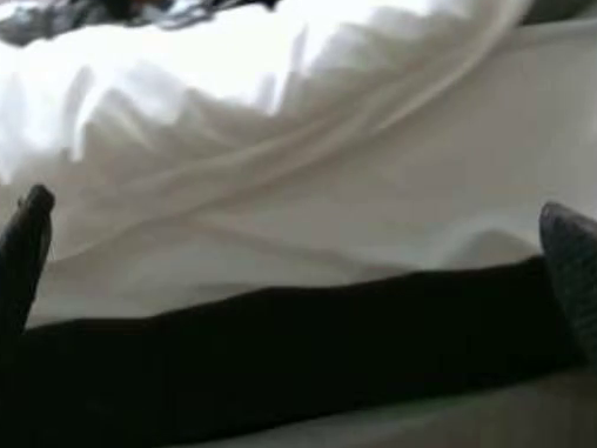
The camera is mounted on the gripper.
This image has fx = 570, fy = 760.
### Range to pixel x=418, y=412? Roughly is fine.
28 inches

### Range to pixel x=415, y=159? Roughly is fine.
26 inches

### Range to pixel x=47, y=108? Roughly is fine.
21 inches

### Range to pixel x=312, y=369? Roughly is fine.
27 inches

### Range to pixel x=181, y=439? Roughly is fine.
26 inches

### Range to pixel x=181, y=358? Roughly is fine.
25 inches

